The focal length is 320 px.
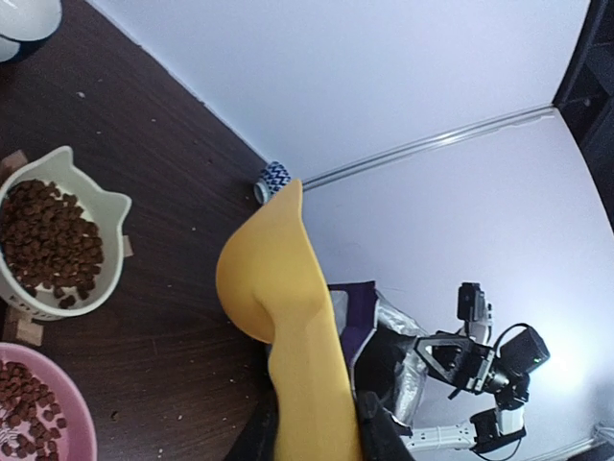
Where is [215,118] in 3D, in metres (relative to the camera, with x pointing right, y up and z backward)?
(-0.213, 0.259, -0.633)

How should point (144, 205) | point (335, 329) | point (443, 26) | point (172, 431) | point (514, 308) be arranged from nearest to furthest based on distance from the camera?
point (335, 329), point (172, 431), point (144, 205), point (443, 26), point (514, 308)

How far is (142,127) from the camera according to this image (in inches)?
15.74

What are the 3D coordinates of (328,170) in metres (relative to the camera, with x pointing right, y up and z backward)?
(0.042, 0.225, -1.025)

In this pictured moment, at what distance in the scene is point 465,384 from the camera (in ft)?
1.162

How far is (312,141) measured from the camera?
857 millimetres

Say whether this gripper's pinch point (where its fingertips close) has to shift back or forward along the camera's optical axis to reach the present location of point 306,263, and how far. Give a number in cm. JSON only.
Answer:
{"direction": "forward", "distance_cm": 2.1}

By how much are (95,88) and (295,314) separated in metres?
0.411

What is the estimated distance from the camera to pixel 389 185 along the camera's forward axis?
98.7 centimetres

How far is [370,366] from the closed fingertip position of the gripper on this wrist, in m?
0.327

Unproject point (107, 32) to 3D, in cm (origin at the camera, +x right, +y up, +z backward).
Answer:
(-31.1, 31.2, -34.6)

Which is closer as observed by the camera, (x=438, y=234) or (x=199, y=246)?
(x=199, y=246)

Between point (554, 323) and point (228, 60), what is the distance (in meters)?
1.029

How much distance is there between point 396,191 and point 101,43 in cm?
86.1

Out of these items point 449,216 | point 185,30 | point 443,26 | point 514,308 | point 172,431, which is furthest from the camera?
point 449,216

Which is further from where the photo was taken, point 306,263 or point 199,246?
point 199,246

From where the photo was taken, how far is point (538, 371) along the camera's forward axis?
697 mm

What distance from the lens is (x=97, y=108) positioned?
0.318 metres

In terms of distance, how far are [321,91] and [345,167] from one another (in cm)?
36.2

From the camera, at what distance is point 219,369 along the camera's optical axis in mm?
413

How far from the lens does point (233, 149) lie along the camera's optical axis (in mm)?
675

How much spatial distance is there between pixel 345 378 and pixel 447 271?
860mm

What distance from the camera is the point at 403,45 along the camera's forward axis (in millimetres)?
591

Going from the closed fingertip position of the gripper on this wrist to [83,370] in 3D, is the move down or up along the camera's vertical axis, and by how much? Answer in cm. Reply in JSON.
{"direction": "down", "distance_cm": 6.4}

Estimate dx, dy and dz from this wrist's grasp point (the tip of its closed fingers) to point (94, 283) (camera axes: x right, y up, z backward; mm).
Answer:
(-198, 14, -148)

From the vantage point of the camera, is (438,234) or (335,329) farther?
(438,234)

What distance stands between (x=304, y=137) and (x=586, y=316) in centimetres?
95.3
